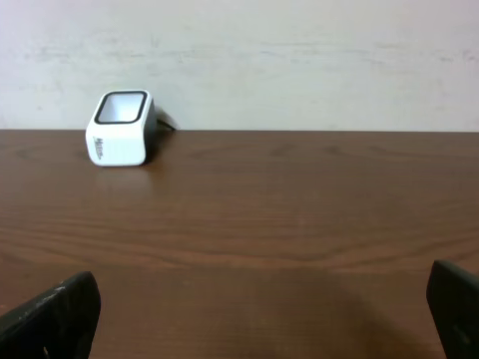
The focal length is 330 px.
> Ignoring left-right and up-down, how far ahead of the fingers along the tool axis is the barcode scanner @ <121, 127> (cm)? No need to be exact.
39
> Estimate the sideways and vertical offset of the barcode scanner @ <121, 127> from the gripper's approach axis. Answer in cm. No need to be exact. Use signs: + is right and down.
[-20, 6]
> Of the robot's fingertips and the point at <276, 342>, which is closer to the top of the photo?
the robot's fingertips
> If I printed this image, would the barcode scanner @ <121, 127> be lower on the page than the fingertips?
no
